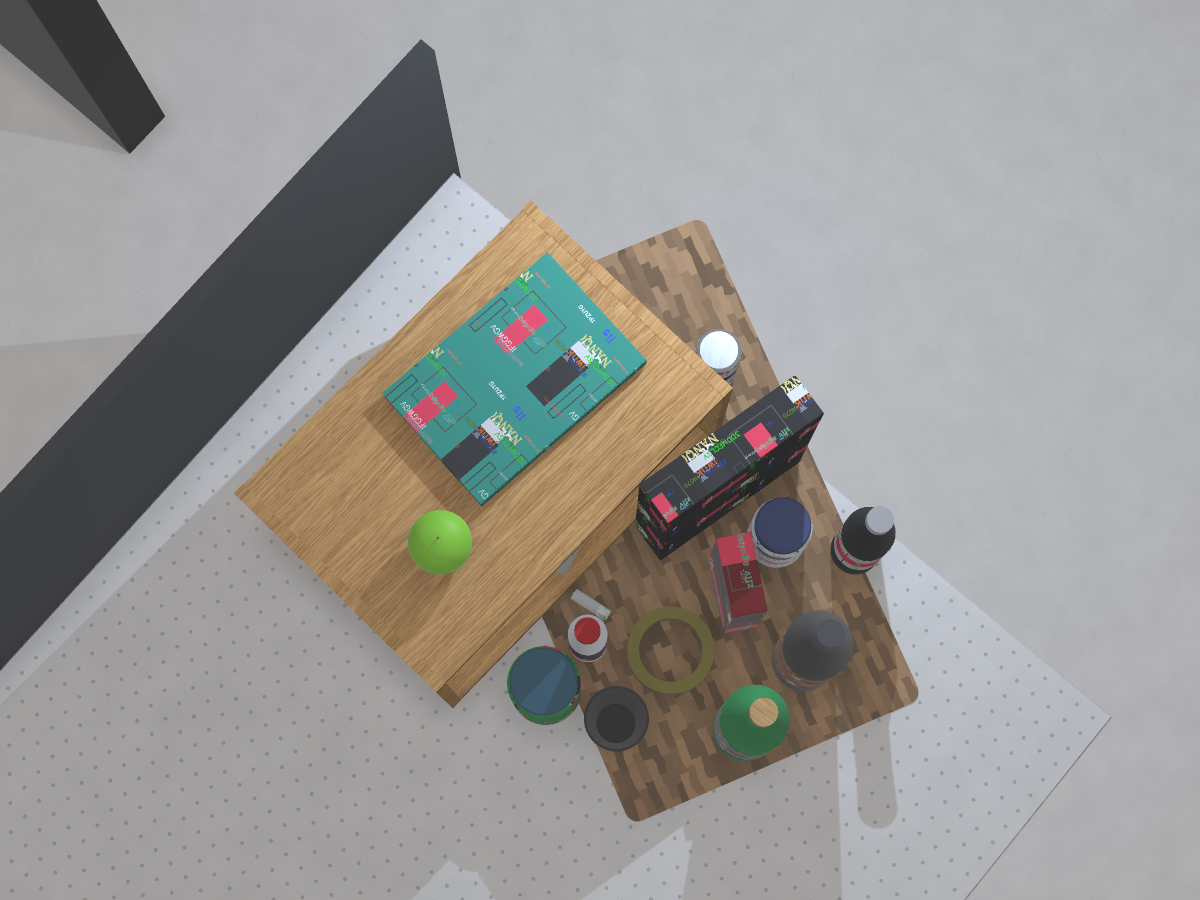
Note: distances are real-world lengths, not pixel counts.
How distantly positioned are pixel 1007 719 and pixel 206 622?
97.1 cm

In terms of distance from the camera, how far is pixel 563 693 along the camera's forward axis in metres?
2.315

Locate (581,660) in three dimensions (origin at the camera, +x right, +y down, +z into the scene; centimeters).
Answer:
(-2.2, 25.3, 243.7)

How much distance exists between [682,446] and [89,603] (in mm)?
744

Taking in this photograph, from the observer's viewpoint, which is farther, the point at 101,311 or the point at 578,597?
the point at 101,311

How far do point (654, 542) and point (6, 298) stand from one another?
1.368 m

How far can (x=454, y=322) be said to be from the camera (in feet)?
7.430

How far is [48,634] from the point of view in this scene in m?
2.451

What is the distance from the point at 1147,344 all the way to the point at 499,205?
3.480ft

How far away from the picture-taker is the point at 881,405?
321.6cm

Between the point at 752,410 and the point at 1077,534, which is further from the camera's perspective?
the point at 1077,534

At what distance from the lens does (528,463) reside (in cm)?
222.0

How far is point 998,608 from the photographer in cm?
315.2

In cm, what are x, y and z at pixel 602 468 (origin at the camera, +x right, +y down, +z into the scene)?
(0.3, 2.0, 223.2)

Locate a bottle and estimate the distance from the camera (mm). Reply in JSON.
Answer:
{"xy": [812, 651], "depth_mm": 2213}

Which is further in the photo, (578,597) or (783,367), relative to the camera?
(783,367)

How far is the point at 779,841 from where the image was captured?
240.3cm

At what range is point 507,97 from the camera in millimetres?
3316
